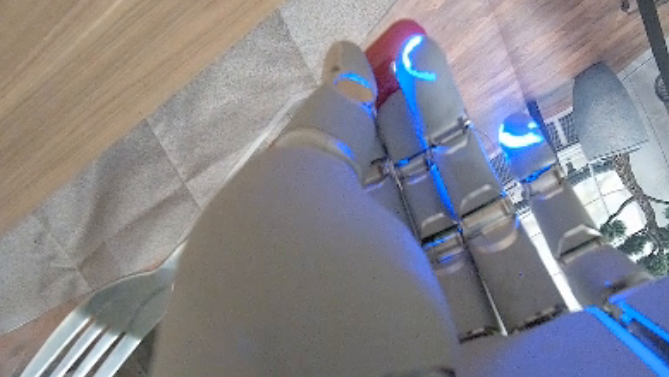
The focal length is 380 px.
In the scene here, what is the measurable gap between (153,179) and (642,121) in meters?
0.641

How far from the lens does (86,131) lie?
0.470 m

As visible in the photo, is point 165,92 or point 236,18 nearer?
point 236,18

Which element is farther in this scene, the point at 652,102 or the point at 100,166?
the point at 100,166

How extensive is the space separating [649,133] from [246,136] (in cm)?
52.5

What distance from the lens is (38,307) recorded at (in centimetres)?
61.8

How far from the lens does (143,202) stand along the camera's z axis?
567mm

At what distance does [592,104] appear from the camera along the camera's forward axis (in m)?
0.446

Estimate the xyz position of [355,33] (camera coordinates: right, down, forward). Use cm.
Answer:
(2.9, -17.4, 50.1)

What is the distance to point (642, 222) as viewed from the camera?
0.475 meters

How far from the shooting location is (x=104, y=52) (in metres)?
0.371

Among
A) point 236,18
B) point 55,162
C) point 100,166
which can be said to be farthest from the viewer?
point 100,166

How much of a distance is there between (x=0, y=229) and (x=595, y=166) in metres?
0.801

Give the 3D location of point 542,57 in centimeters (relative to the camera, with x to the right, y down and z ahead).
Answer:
(25.3, -14.4, 45.7)

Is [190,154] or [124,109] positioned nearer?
[124,109]

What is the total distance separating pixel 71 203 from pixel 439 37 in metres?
0.544

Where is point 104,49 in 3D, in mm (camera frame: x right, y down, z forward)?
(-193, -106, 367)

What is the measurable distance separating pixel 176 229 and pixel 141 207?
54mm

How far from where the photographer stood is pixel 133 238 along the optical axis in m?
0.577

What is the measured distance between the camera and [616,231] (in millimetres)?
484

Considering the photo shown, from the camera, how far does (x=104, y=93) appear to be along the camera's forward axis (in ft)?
1.394

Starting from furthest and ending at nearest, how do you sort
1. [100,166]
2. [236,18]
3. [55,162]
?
[100,166], [55,162], [236,18]

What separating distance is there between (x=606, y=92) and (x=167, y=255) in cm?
61.0
